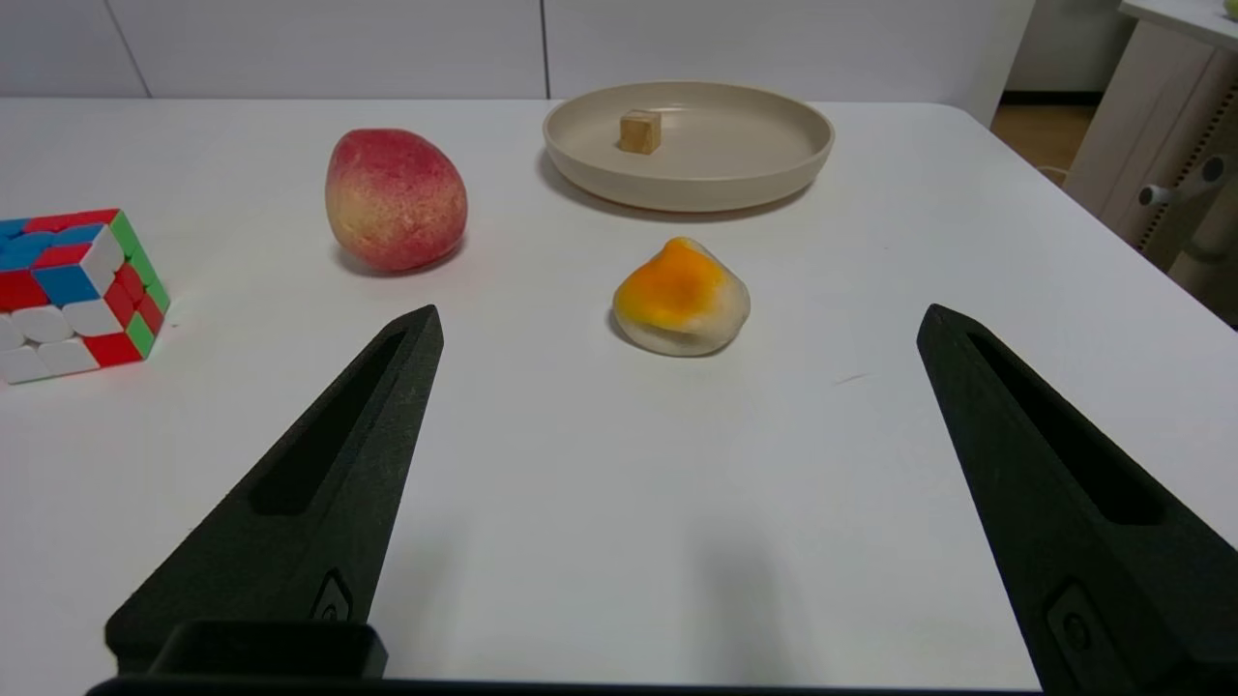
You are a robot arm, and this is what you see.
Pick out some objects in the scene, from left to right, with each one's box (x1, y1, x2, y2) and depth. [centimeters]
- rubik's cube: [0, 209, 169, 384], 27.0 cm
- red peach: [326, 129, 467, 272], 32.4 cm
- beige plate: [544, 81, 834, 212], 50.6 cm
- orange and white lump: [613, 237, 751, 357], 28.9 cm
- small wooden cube: [619, 110, 662, 155], 47.8 cm

